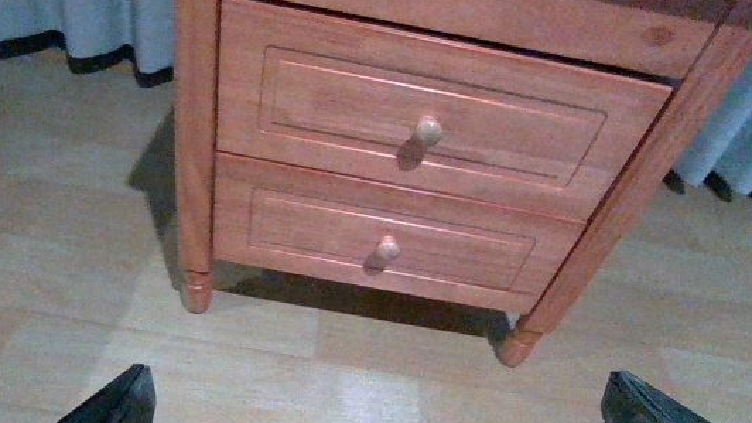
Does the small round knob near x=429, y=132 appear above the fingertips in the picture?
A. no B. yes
B
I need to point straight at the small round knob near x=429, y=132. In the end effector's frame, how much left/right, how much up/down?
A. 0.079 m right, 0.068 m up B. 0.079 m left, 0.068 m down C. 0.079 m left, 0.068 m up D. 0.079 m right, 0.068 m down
D
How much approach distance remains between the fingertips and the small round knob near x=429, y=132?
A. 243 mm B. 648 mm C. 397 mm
C
